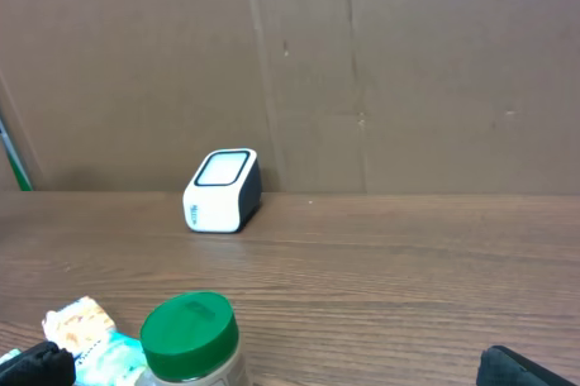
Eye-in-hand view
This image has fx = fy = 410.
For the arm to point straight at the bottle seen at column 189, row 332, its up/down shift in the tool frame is 0.114 m down.
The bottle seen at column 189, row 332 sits 0.194 m from the gripper's fingertips.
